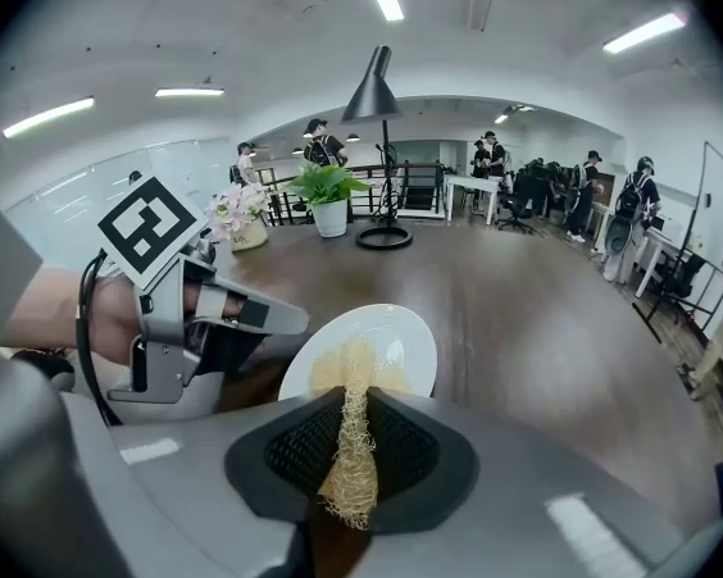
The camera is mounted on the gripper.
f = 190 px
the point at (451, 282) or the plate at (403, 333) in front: The plate at (403, 333)
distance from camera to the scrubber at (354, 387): 100 millimeters
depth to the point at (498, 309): 228 millimeters
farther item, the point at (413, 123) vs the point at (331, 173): The point at (413, 123)
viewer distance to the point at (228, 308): 134 millimeters
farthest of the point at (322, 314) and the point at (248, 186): The point at (248, 186)
